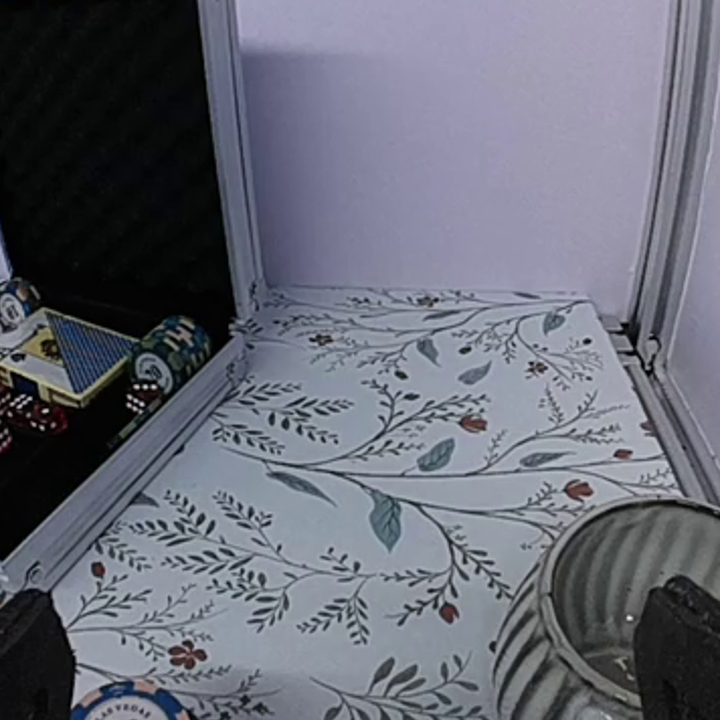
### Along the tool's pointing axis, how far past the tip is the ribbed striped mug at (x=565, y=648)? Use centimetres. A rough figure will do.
4 cm

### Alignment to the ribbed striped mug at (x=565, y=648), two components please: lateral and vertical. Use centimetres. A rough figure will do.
6 cm right, 7 cm down

